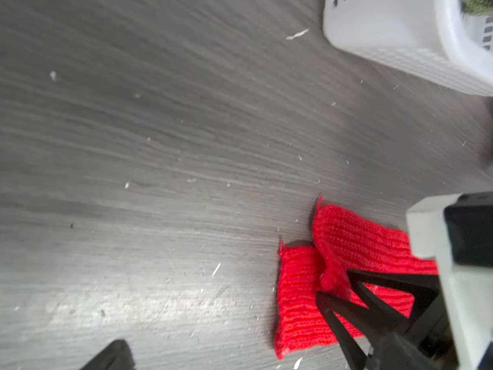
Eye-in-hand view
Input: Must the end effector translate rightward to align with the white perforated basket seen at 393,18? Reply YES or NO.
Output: YES
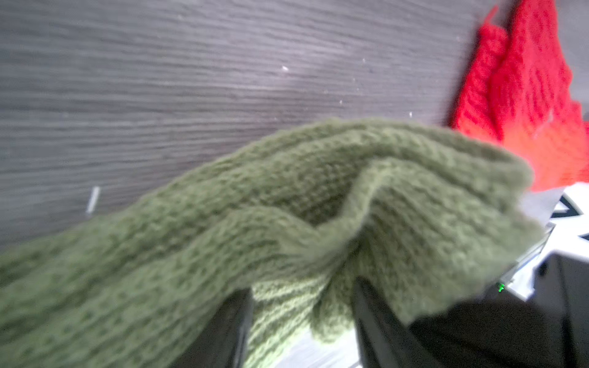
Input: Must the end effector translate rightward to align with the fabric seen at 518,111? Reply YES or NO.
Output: YES
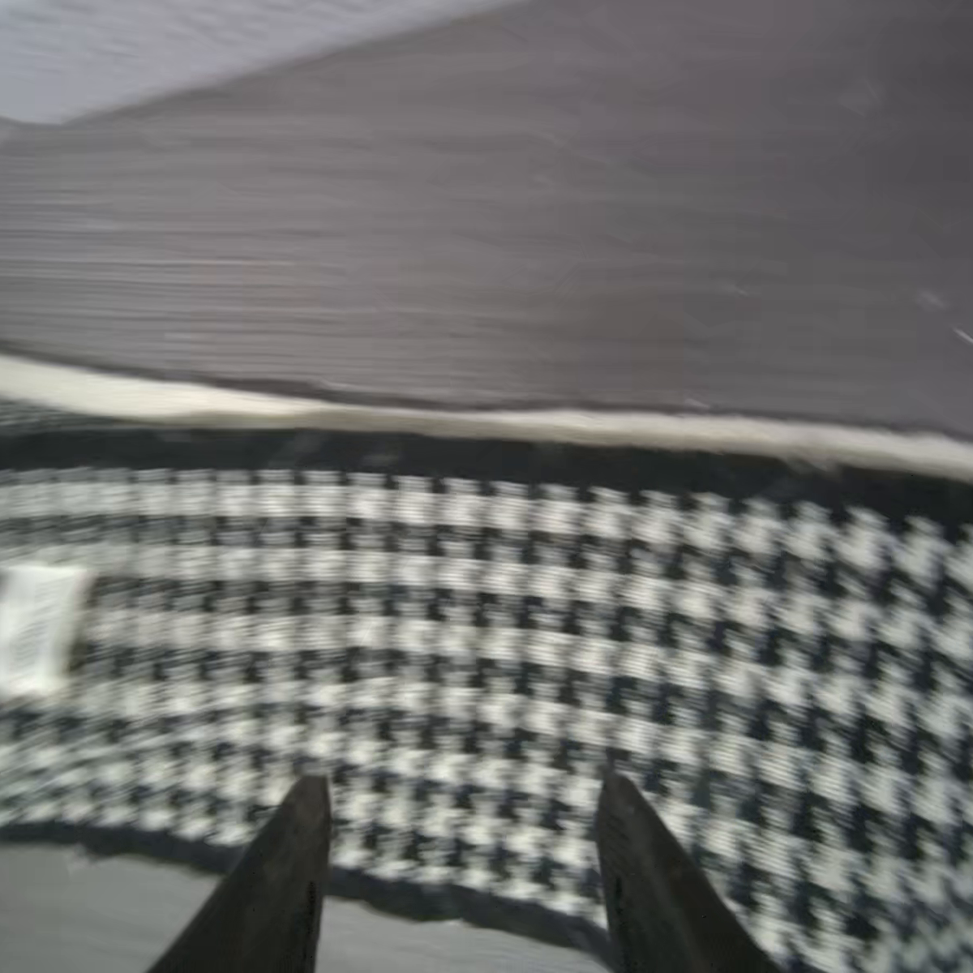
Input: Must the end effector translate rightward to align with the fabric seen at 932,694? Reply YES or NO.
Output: YES
